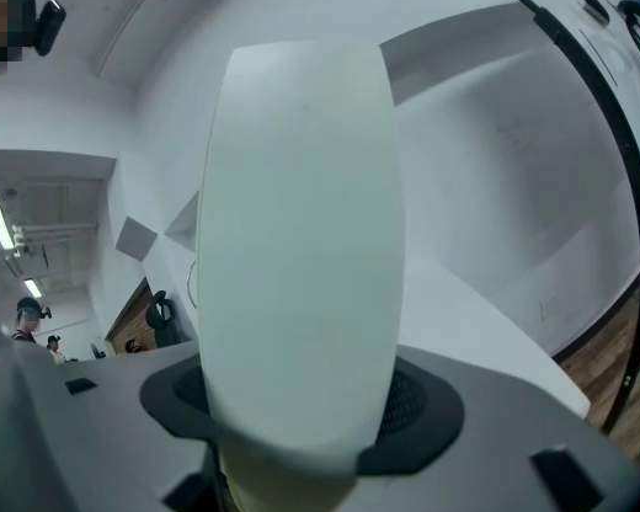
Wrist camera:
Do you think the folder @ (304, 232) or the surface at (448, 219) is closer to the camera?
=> folder @ (304, 232)
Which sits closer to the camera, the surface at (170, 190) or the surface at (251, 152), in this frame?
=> surface at (251, 152)
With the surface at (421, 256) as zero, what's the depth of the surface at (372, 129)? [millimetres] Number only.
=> -567
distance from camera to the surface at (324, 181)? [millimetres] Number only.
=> 66
